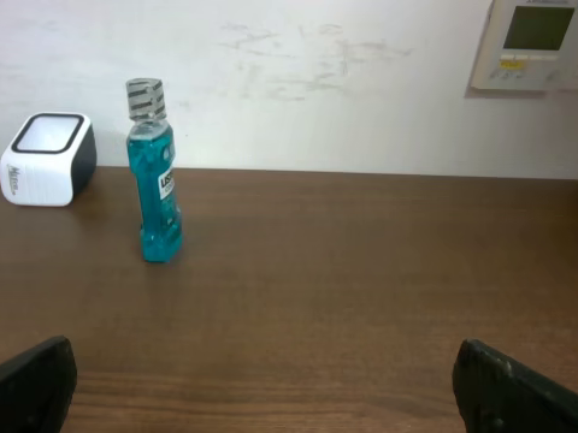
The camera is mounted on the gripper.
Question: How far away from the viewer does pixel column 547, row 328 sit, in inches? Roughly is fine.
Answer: 14 in

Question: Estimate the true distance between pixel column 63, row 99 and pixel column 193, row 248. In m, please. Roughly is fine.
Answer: 0.33 m

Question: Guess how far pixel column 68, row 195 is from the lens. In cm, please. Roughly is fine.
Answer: 47 cm

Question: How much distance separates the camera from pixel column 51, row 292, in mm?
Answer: 345 mm

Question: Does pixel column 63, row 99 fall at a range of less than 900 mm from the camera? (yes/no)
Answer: yes

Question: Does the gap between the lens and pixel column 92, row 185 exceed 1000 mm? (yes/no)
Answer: no

